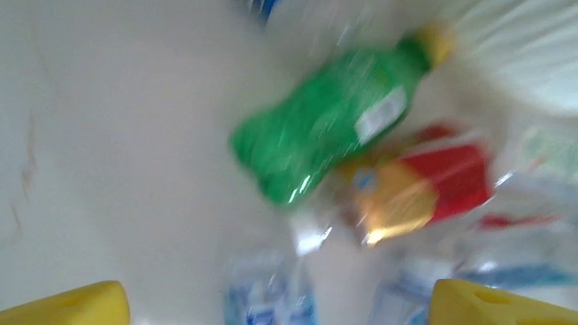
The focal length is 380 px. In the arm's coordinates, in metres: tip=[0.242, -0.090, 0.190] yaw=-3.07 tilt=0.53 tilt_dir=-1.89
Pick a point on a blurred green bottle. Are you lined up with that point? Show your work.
Blurred green bottle: pixel (325, 127)
Where the gripper would land: (224, 218)
Gap right in the picture ≈ 0.055 m
Gap up in the picture ≈ 0.058 m
Picture right, in the arm's axes = (cos(yaw), sin(yaw)) = (cos(-3.07), sin(-3.07)) = (-0.997, -0.072)
Picture up, in the arm's axes = (-sin(yaw), cos(yaw)) = (0.072, -0.997)
Move = gap right × picture right + gap up × picture up = 0.055 × (-0.997, -0.072) + 0.058 × (0.072, -0.997) = (-0.051, -0.062) m
New position = tip + move = (0.242, -0.090) + (-0.051, -0.062) = (0.191, -0.152) m
Distance to move = √((-0.051)² + (-0.062)²) = 0.080 m
Lined up (within 0.02 m)? 0.080 ≥ 0.02, so no
